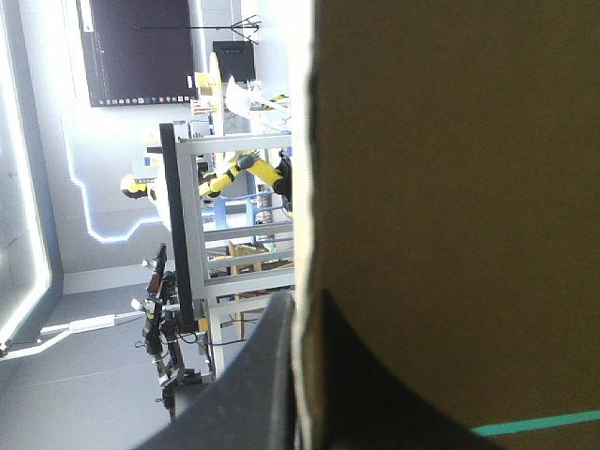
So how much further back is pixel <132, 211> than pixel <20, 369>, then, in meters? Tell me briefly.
Relative to pixel <20, 369>, pixel <132, 211> is further back by 1.11 m.
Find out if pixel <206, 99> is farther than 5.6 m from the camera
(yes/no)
no
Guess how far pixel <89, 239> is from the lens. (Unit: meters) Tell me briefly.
The estimated depth of pixel <89, 239> from the camera is 5.02 m.
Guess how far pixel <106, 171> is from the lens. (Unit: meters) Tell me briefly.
Pixel <106, 171> sits 4.89 m from the camera.
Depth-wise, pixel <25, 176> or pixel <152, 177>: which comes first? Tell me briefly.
Comparing pixel <25, 176> and pixel <152, 177>, the smaller distance from the camera belongs to pixel <152, 177>.
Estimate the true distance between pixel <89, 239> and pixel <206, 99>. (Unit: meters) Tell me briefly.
The distance of pixel <89, 239> from pixel <206, 99> is about 2.18 m.
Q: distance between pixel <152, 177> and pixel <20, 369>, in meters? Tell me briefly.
The segment joining pixel <152, 177> and pixel <20, 369> has a length of 2.46 m.
